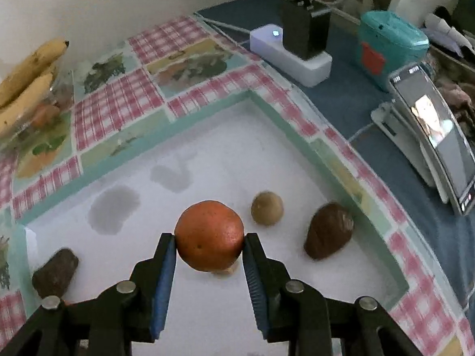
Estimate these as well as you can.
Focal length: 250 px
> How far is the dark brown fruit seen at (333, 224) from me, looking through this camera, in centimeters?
Approx. 15.8cm
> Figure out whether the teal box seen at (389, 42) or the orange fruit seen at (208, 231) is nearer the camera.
The orange fruit
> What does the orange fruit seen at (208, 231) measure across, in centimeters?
Approx. 3.1cm
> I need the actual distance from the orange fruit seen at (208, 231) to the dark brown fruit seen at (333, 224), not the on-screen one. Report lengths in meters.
Approx. 0.104m
